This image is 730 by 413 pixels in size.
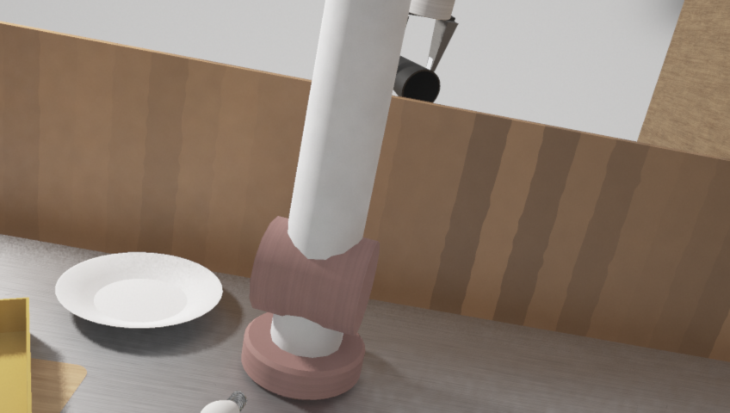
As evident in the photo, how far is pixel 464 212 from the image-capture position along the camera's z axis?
2.859 ft

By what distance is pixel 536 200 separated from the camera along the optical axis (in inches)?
33.99

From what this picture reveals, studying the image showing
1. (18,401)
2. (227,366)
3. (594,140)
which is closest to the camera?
(18,401)

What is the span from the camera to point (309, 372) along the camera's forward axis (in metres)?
0.603

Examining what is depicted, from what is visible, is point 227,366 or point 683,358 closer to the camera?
point 227,366

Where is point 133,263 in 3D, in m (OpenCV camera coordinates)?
(-0.303, 0.075, 0.790)

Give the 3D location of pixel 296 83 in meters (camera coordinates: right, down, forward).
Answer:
(-0.093, -0.166, 0.817)

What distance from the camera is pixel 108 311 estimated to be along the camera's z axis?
692 millimetres

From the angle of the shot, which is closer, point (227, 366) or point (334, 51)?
point (334, 51)

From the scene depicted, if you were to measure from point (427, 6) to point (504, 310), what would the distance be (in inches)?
18.66

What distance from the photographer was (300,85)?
2.684 feet

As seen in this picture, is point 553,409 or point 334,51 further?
point 553,409

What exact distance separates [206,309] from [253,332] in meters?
0.087

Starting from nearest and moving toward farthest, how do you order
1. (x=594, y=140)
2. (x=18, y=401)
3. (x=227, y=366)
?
(x=18, y=401), (x=227, y=366), (x=594, y=140)

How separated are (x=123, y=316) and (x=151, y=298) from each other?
50mm

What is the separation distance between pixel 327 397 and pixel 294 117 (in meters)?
0.389

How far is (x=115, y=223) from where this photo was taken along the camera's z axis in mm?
888

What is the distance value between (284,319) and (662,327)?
623mm

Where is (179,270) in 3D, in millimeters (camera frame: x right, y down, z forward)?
(-245, 85, 796)

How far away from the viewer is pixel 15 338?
61.7 cm

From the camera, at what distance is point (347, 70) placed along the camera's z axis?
21.34 inches

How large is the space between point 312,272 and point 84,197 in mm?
465

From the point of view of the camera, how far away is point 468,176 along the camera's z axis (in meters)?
0.854
